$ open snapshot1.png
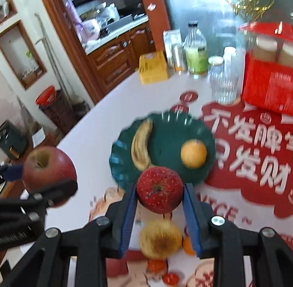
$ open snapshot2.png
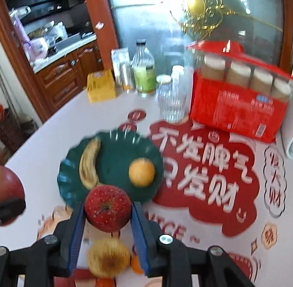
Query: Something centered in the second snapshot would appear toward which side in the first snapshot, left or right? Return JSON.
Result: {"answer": "right"}
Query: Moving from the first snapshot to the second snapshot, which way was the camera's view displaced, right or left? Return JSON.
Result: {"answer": "right"}
